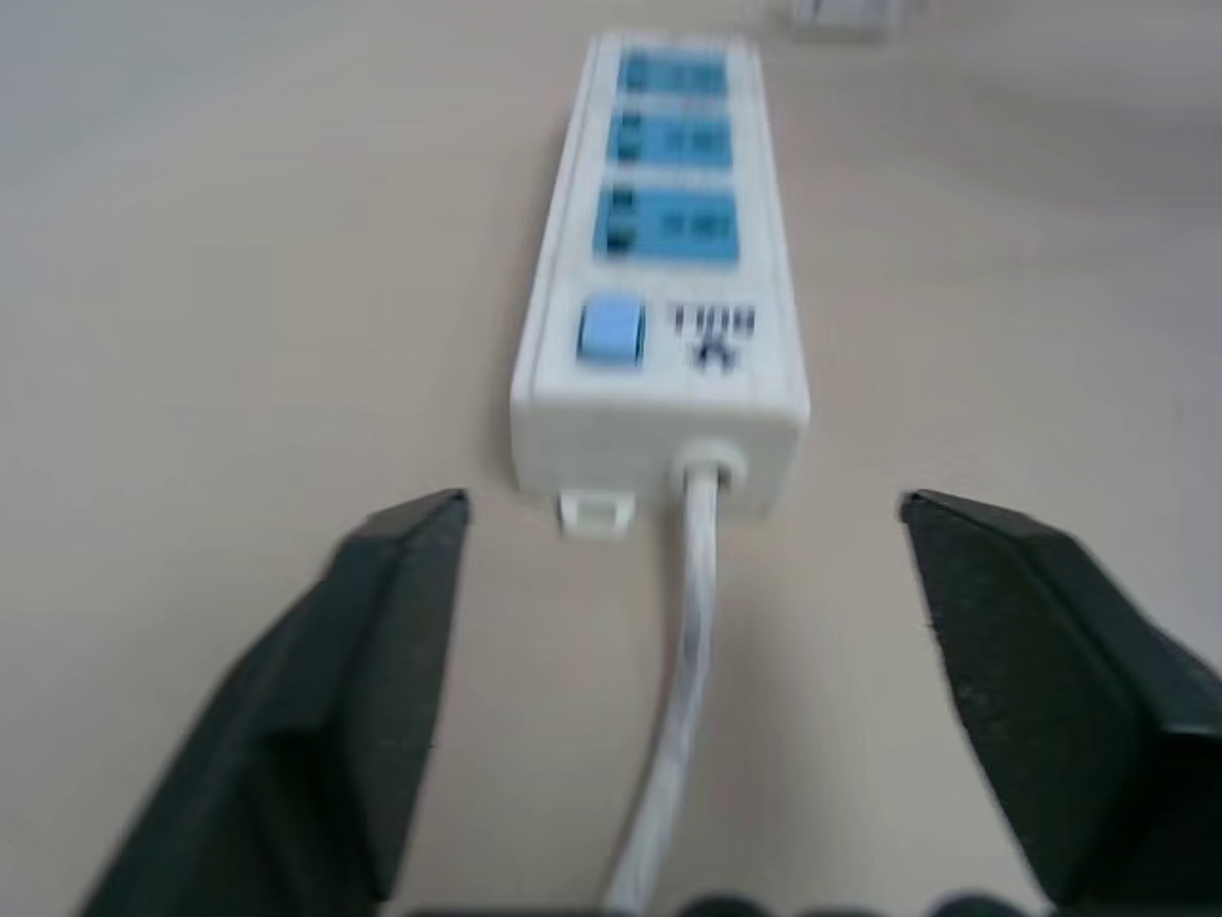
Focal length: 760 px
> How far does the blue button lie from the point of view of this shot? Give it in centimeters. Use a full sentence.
The blue button appears at a camera distance of 14.4 centimeters.
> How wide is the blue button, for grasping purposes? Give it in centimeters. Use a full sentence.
The estimated width of the blue button is 1.2 centimeters.
